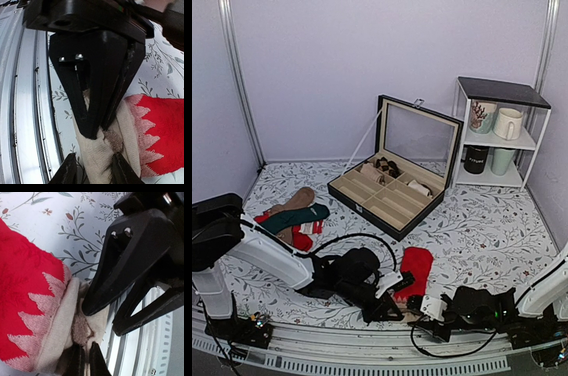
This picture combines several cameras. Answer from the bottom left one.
Query: How far back from the beige cuff at (x=61, y=322) is the spot at pixel (x=94, y=219) along the optical axis? A rough figure will do.
Result: 0.07 meters
Query: Tell me how far into the scene the spot at pixel (x=43, y=314) sits, measured from the camera. A rough figure will do.
Result: 0.07 meters
Query: Please compute the straight-line distance between the beige cuff at (x=61, y=322) and the spot at pixel (x=10, y=272). A rough figure will do.
Result: 0.05 meters
Query: Is the spot at pixel (x=162, y=348) less than 0.4 meters away from where the picture was taken?
Result: yes
Query: What is the direct line distance between the spot at pixel (x=162, y=348) and the spot at pixel (x=94, y=219)? A rough figure will do.
Result: 0.20 meters
Query: How much farther from the camera is the spot at pixel (x=84, y=239) than the spot at pixel (x=31, y=367)? A rough figure will do.
Result: 0.07 meters
Query: Give me the direct distance from the spot at pixel (x=31, y=367) to the spot at pixel (x=84, y=239). A rough figure will do.
Result: 0.12 meters
Query: The spot at pixel (x=23, y=231) is how far from the camera? A rough figure will do.
Result: 0.10 meters
